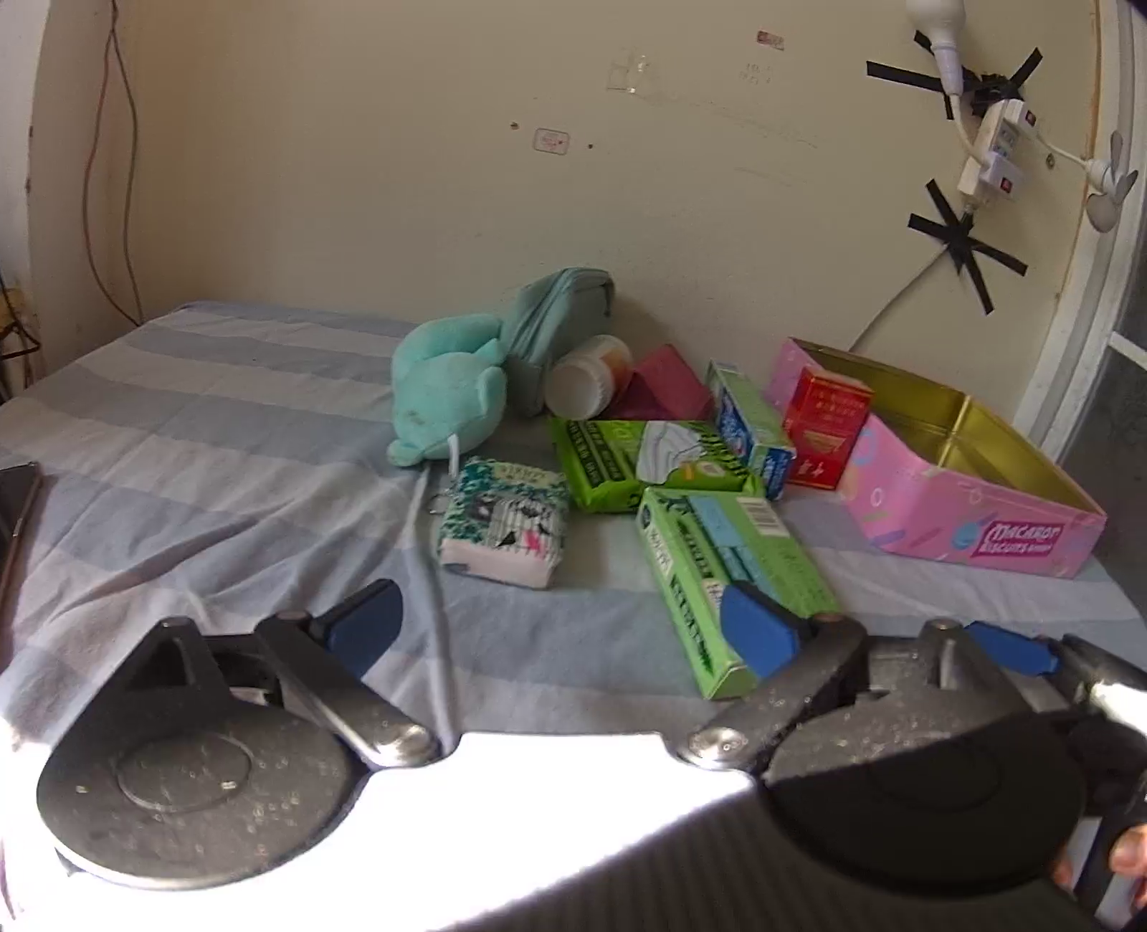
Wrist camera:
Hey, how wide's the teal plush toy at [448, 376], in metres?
0.064 metres
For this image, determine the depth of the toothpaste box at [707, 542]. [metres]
0.254 metres
